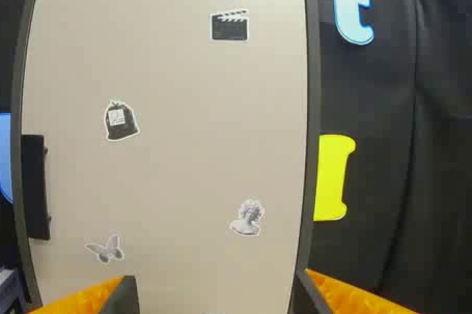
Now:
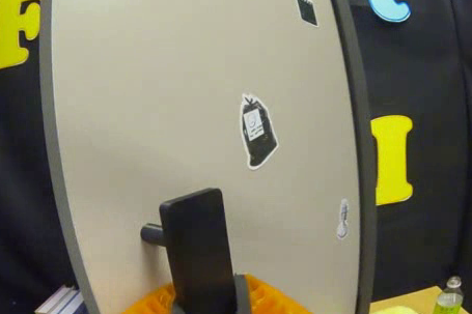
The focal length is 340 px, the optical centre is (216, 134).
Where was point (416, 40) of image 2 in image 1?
[374, 65]
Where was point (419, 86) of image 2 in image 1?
[368, 110]
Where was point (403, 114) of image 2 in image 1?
[347, 135]
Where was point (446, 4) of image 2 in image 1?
[411, 34]
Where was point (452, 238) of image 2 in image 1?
[380, 261]
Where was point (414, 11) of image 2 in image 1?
[378, 37]
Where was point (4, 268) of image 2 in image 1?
out of view
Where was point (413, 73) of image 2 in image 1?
[362, 95]
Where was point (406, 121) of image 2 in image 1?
[349, 142]
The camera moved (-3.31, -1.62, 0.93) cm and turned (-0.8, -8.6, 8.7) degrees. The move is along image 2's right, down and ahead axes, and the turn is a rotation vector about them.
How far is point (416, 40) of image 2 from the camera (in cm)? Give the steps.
In image 1: (374, 65)
Lens distortion: too large to triangulate
Depth ≈ 93.0 cm
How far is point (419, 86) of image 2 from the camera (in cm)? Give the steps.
In image 1: (368, 110)
Lens distortion: too large to triangulate
Depth ≈ 93.4 cm
